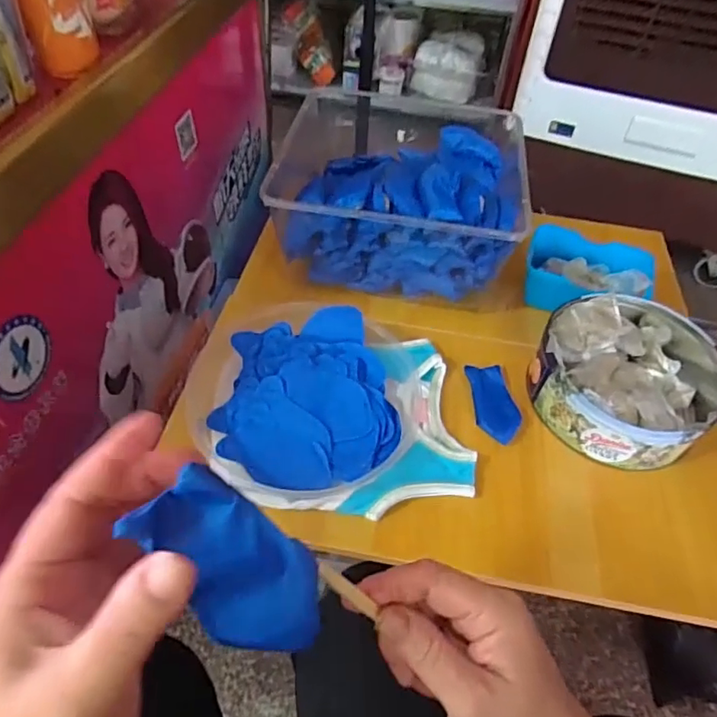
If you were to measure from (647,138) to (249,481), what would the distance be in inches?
44.77

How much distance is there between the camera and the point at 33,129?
0.513 meters

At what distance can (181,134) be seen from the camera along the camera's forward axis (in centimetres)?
79.6

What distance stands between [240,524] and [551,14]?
1.238 metres

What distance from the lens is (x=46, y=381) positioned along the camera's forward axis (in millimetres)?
599

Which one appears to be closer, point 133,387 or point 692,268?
point 133,387

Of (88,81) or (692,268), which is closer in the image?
(88,81)

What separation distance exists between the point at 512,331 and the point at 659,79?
783mm

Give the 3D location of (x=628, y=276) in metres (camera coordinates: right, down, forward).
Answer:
(0.334, -0.101, 0.666)

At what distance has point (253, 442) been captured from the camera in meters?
0.539

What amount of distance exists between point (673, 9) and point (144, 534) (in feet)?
4.099

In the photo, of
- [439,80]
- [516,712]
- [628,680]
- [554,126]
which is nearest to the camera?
[516,712]

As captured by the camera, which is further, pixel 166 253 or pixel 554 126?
pixel 554 126

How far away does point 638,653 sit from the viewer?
0.872 metres

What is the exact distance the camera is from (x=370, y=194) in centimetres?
63.4

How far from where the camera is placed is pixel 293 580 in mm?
230

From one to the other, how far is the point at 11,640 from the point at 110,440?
7.6 cm

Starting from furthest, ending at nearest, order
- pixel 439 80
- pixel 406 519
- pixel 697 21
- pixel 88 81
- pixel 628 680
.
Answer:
pixel 439 80 → pixel 697 21 → pixel 628 680 → pixel 88 81 → pixel 406 519

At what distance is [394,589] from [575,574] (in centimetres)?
29.3

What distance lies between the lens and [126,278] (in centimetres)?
71.9

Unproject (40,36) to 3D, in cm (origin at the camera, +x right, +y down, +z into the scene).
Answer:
(-33.5, -33.9, 56.6)

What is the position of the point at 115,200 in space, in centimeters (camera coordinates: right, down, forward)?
(-30.0, -19.4, 66.5)

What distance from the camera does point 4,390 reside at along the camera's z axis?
540 millimetres
